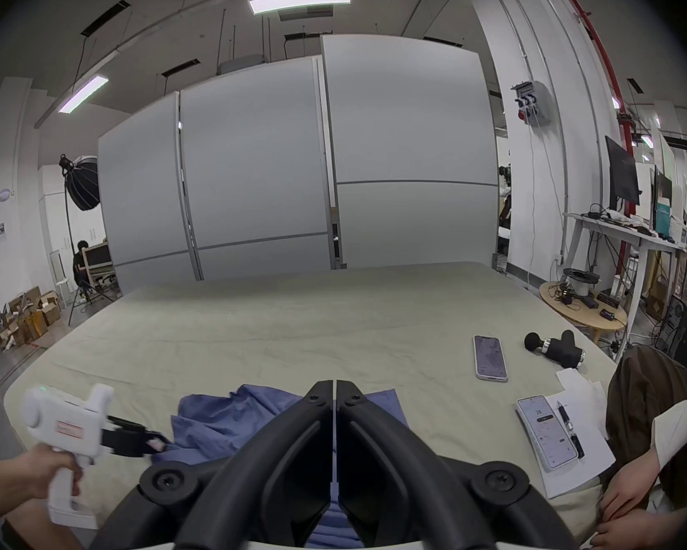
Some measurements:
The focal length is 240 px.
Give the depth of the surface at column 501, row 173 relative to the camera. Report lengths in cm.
268.0 cm.

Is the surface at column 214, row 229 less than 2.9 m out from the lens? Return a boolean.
True

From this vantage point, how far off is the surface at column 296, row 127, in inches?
50.7 in.

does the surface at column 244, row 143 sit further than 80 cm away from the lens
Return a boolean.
True

